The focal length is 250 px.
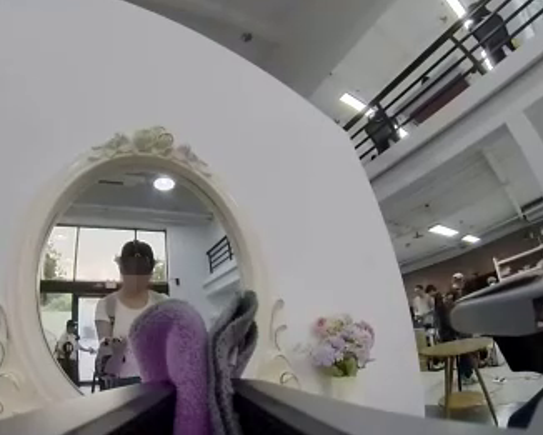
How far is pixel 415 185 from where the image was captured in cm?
325.6

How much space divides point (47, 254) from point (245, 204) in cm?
51.8

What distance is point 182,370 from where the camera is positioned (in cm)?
8.5

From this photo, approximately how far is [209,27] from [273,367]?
4.941 meters

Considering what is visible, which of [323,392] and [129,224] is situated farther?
[323,392]

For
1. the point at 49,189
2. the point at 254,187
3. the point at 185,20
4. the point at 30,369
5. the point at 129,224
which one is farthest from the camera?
the point at 185,20

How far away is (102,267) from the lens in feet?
1.445

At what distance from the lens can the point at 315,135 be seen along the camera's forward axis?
3.929 feet

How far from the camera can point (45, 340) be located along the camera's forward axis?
0.918 ft

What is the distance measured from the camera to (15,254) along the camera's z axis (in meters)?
0.296

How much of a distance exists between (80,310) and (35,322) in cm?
9.8

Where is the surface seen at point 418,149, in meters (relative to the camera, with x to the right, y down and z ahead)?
(1.760, -0.820, 2.941)

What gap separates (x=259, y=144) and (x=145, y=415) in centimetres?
89.8

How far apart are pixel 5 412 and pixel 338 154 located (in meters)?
1.441

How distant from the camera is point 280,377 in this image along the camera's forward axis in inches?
20.06

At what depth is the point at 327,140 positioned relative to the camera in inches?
49.17

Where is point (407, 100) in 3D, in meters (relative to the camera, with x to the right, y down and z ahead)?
(1.965, -1.649, 3.455)

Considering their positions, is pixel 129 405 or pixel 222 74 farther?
pixel 222 74

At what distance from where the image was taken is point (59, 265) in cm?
37.0

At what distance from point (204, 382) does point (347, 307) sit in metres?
0.785

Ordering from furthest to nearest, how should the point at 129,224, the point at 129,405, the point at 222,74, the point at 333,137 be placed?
the point at 333,137
the point at 222,74
the point at 129,224
the point at 129,405

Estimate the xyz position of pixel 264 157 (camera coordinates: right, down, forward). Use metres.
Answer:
(-0.022, -0.207, 0.876)

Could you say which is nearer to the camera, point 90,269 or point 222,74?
point 90,269
